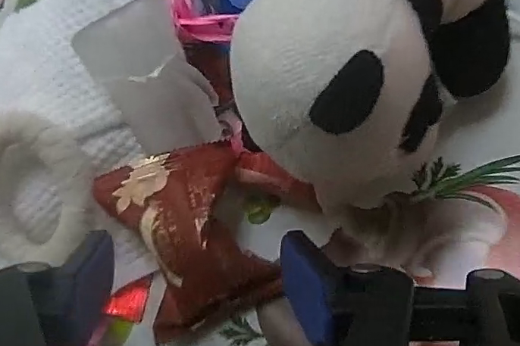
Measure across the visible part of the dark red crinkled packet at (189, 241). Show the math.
Physical size: about 6.3 cm
Opposite edges: (157, 156), (220, 320)
Size in pixels = sqrt((220 - 157)^2 + (320 - 156)^2) = 176 px
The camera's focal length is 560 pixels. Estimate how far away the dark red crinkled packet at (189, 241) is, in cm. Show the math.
Depth = focal length * physical size / size in pixels = 560 * 6.3 / 176 = 20.0 cm
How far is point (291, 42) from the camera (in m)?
0.126
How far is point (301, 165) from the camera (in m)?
0.137
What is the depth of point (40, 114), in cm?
21.7
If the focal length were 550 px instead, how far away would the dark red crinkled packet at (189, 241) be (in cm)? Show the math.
Depth = focal length * physical size / size in pixels = 550 * 6.3 / 176 = 19.7 cm
